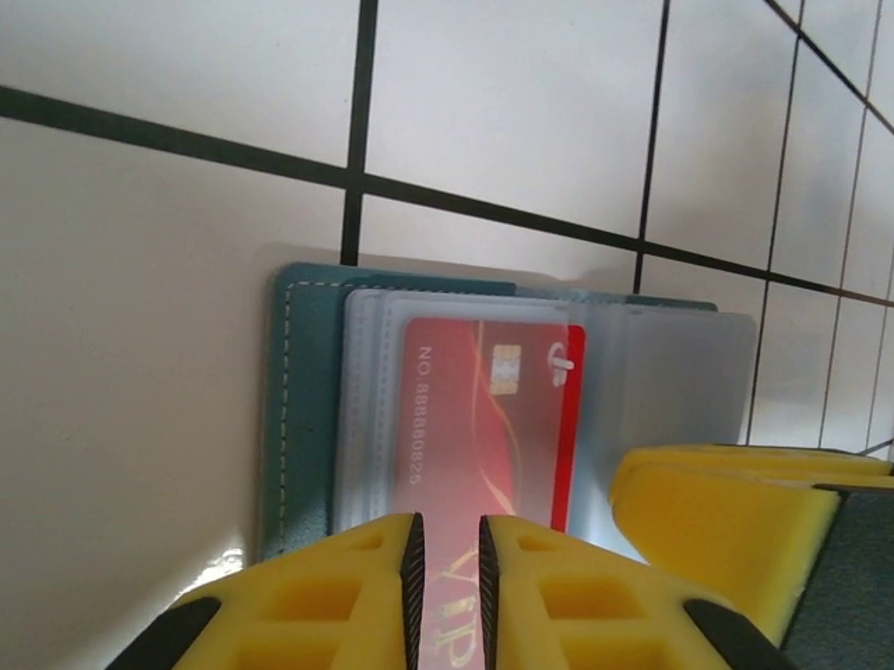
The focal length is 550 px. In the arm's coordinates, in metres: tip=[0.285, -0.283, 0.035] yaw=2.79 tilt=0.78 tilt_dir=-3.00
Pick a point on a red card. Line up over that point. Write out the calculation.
Red card: at (489, 419)
Going straight down, the gripper lands at: (399, 510)
Error right in the picture ≈ 0.024 m
Error up in the picture ≈ 0.014 m
Picture right, in the arm's axes = (cos(yaw), sin(yaw)) = (cos(2.79), sin(2.79)) = (-0.939, 0.344)
Picture up, in the arm's axes = (-sin(yaw), cos(yaw)) = (-0.344, -0.939)
Move = error right * picture right + error up * picture up = 0.024 * (-0.939, 0.344) + 0.014 * (-0.344, -0.939) = (-0.027, -0.005) m
Goal = tip + move = (0.285, -0.283) + (-0.027, -0.005) = (0.258, -0.288) m
Length of the move = sqrt((-0.027)^2 + (-0.005)^2) = 0.027 m
Lined up before moving (within 0.02 m)? 0.027 >= 0.02, so no
